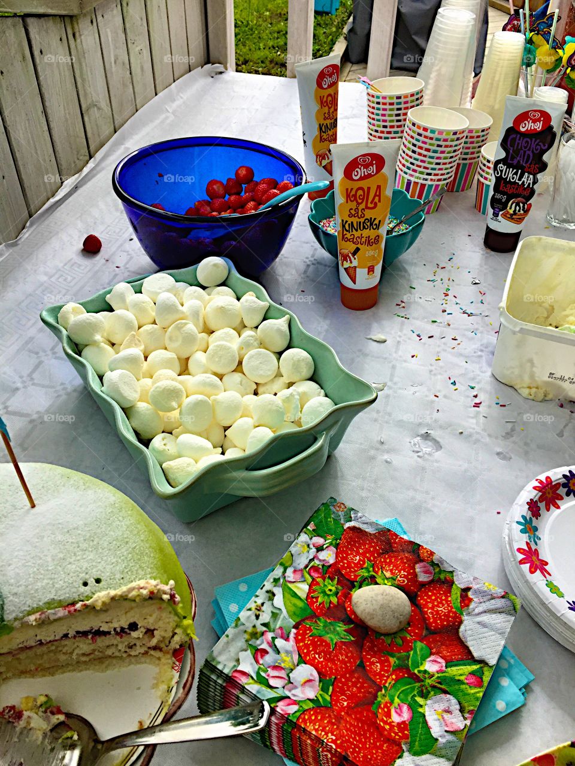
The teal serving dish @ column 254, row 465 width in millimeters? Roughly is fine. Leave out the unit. 217
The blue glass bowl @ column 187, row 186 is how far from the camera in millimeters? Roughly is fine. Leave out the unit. 1195
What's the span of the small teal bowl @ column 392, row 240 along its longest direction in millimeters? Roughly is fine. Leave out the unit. 135
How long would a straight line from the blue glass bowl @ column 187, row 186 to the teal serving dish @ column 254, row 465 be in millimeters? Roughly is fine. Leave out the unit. 501
